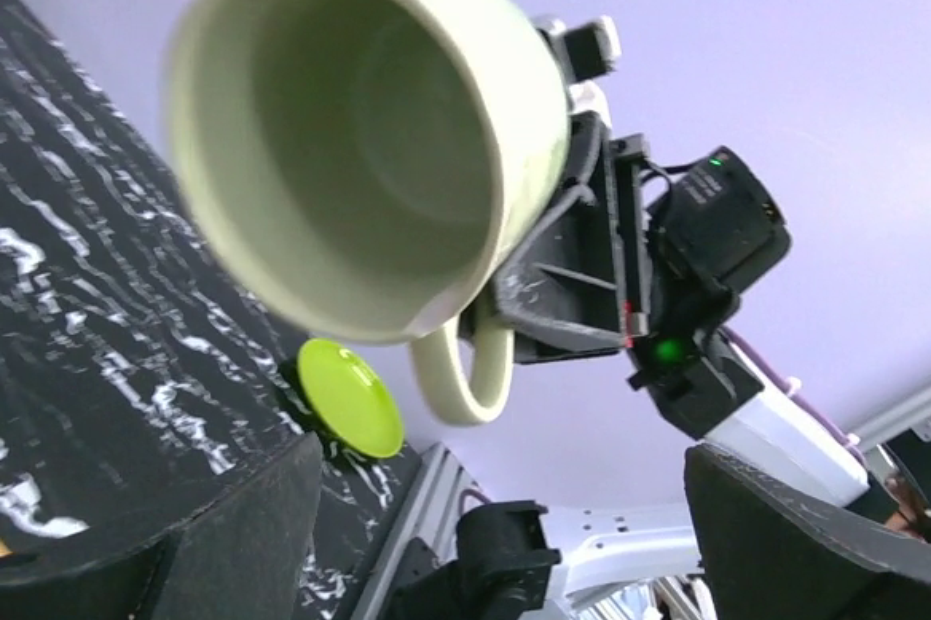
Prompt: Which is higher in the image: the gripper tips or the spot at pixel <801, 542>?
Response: The gripper tips are higher in the image.

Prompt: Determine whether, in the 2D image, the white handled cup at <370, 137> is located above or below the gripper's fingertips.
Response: In the 2D image, the white handled cup at <370, 137> is above the gripper's fingertips.

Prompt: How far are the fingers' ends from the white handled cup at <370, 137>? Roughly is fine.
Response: I estimate 5 in.

